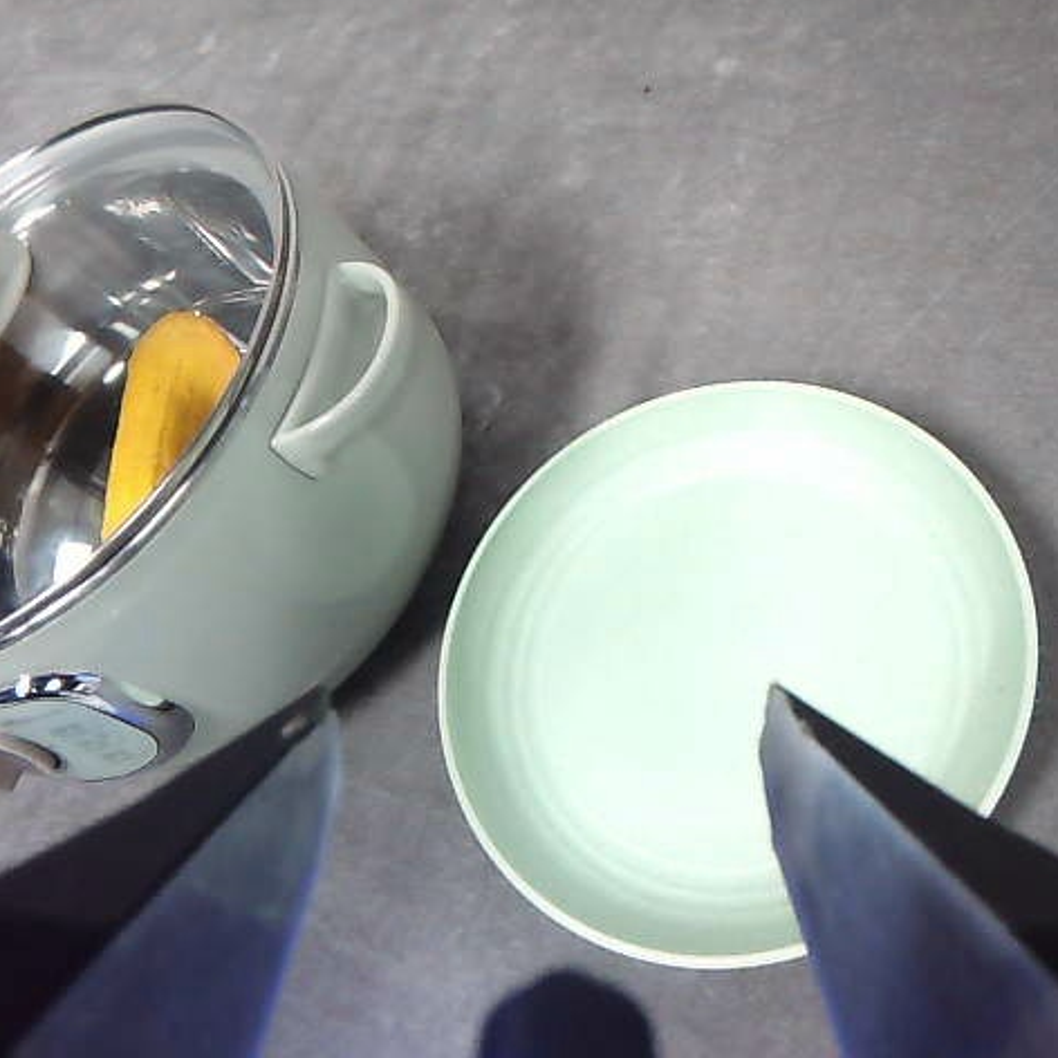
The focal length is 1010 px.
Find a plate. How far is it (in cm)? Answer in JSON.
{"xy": [740, 536], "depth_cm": 36.8}
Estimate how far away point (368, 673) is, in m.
0.418
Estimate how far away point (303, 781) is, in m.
0.113
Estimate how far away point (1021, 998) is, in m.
0.075
